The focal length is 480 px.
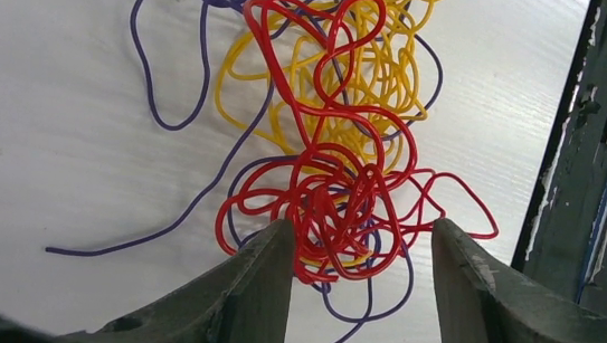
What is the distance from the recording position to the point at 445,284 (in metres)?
0.117

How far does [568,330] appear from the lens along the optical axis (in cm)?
6.2

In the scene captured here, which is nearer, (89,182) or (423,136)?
(89,182)

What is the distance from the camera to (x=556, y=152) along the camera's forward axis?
0.952ft

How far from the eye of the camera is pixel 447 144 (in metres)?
0.257

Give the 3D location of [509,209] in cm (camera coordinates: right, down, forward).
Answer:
(12.6, 2.3, 28.3)

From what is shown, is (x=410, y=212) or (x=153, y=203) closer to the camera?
(x=153, y=203)

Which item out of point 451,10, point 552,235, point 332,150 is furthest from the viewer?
point 552,235

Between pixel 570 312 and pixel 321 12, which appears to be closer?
pixel 570 312

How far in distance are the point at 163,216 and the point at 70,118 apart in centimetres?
5.0

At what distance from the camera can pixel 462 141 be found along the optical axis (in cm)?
26.0

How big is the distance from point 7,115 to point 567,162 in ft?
0.973

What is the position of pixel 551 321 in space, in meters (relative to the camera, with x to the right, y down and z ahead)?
(0.038, 0.023, 0.069)

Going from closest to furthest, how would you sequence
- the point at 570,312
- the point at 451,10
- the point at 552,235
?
the point at 570,312
the point at 451,10
the point at 552,235

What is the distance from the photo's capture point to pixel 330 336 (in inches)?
9.75

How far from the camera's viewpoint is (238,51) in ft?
0.679

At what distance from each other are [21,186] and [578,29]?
30.3 cm

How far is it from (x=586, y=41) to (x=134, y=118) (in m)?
0.268

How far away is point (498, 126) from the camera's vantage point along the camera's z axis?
269 millimetres

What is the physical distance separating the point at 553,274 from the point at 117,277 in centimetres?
26.2

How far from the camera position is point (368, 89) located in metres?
0.211

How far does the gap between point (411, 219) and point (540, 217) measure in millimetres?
101

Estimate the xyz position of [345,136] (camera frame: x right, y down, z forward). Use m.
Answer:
(0.019, -0.015, 0.205)
